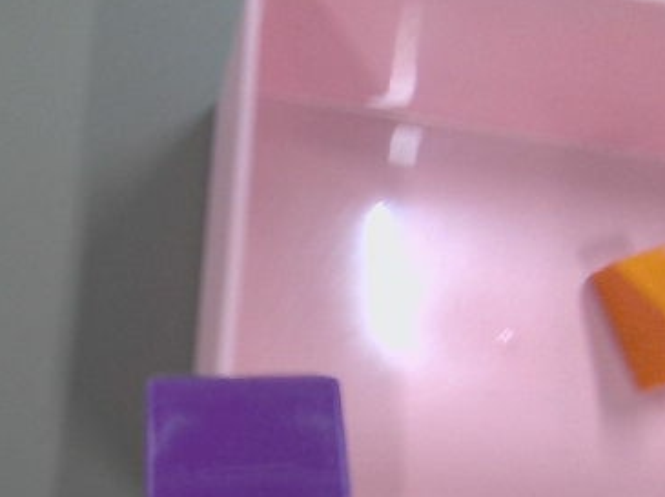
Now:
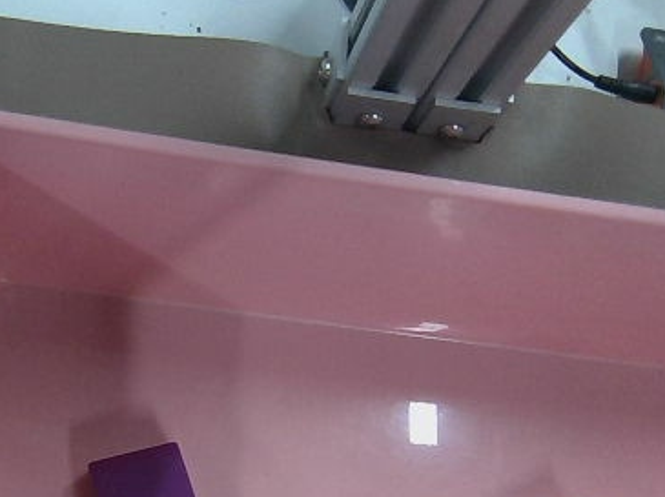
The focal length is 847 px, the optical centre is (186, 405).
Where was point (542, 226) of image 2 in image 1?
[645, 27]
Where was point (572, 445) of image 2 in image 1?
[632, 218]
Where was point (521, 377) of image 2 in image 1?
[596, 170]
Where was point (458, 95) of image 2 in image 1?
out of view
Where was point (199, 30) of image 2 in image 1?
out of view
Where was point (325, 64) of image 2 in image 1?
out of view
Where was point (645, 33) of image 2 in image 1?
out of view
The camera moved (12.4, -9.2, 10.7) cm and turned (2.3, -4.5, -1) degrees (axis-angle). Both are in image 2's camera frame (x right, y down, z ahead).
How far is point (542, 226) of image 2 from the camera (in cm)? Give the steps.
Match in image 1: (645, 27)
Lens distortion: small
With the camera's turn undone = (645, 27) rotated by (-2.3, 4.5, 1) degrees = (733, 59)
Parallax in x = 733 - 542 = 191 px
Pixels from centre = 733 - 186 = 547 px
Depth = (focal length · move right - pixels from centre · move ahead) / parallax = (847 · 12.4 - 547 · 10.7) / 191 = (10502.8 - 5852.9) / 191 = 4649.9 / 191 = 24.3 cm
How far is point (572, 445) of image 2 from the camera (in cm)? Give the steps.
Match in image 1: (632, 218)
Lens distortion: small
With the camera's turn undone = (632, 218) rotated by (-2.3, 4.5, 1) degrees = (720, 254)
Parallax in y = 254 - 445 = -191 px
Pixels from centre = 254 - 405 = -151 px
Depth = (focal length · move down - pixels from centre · move ahead) / parallax = (847 · (-9.2) - (-151) · 10.7) / (-191) = (-7792.4 - (-1615.7)) / (-191) = -6176.7 / (-191) = 32.3 cm
